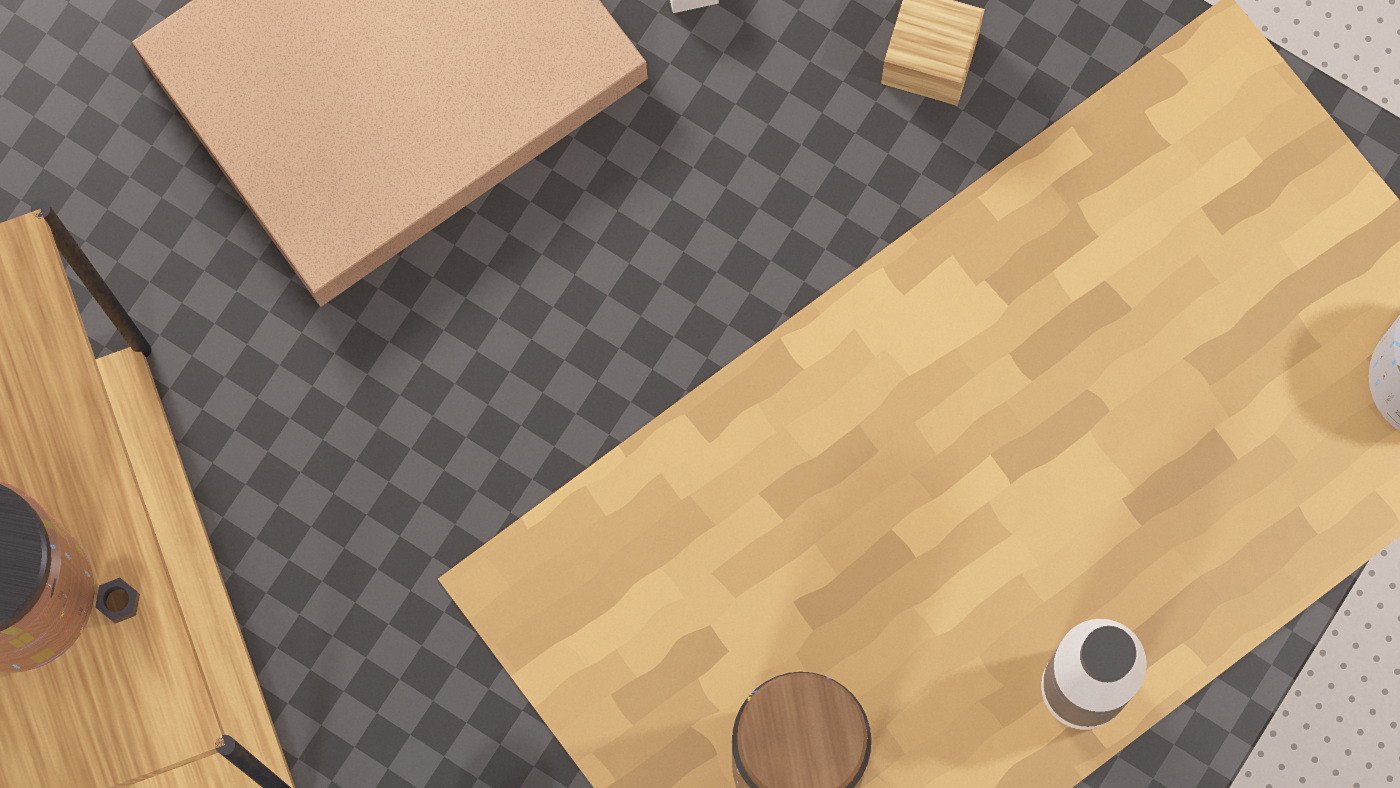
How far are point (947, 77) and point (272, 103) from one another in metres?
0.406

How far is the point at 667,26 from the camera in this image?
222.4 cm

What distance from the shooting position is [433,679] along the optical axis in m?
2.141

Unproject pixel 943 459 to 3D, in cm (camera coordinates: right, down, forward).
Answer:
(14.6, 3.9, 216.4)

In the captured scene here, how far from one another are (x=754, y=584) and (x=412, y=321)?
0.858ft

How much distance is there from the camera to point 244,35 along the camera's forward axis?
2187 mm

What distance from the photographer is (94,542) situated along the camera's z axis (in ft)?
5.988

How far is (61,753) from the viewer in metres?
1.803

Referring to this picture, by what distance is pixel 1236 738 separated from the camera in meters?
2.129

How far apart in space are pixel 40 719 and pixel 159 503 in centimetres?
35.5

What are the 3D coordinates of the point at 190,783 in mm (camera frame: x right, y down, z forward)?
(-297, 227, 2113)

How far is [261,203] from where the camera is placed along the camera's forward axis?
2165 millimetres

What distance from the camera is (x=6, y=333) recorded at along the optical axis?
1848 millimetres

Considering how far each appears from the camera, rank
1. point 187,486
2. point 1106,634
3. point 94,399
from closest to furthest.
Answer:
point 94,399, point 1106,634, point 187,486

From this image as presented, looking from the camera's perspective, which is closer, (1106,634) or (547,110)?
(1106,634)

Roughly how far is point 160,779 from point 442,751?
0.165 m

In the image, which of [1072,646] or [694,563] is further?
[694,563]

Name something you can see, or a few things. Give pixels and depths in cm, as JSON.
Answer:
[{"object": "bottle", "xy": [1093, 674], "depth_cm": 199.1}, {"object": "cube", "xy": [932, 48], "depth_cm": 216.8}]
